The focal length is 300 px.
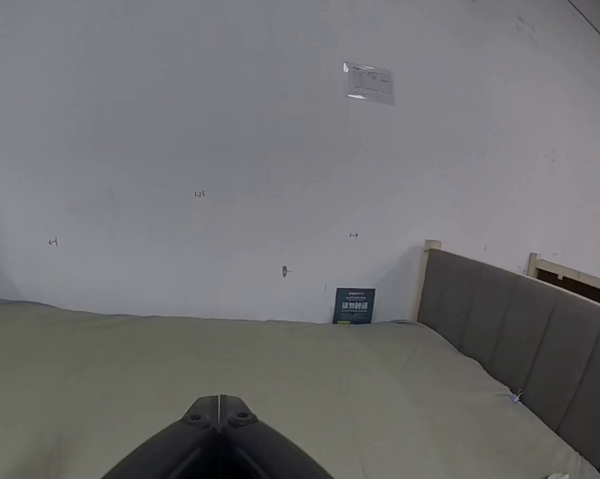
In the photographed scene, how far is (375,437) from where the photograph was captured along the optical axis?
52.0 centimetres

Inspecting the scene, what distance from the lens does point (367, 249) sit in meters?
1.25

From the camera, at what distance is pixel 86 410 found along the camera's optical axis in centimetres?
43.1

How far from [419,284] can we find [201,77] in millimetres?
1225

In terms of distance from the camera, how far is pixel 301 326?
1.08m

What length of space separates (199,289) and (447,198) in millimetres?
1152

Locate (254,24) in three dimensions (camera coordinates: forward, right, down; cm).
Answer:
(106.0, -12.8, -89.6)

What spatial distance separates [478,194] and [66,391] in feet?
5.64

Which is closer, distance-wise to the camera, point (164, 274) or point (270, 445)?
point (270, 445)

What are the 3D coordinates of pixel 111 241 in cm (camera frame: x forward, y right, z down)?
(104.0, -73.7, -0.6)

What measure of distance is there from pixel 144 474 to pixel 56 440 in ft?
1.82

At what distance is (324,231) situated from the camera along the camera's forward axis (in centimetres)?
120.6

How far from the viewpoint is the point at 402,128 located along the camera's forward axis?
1225mm

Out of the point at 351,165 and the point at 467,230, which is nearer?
the point at 351,165

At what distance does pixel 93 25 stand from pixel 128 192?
32.75 inches

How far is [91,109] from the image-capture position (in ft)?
3.17

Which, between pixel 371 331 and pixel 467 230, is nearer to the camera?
pixel 371 331

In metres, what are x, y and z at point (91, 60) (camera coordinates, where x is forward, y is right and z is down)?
(0.936, -0.815, -0.811)

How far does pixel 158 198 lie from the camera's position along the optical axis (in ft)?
3.50

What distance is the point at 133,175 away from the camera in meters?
1.04

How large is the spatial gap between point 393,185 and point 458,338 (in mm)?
643
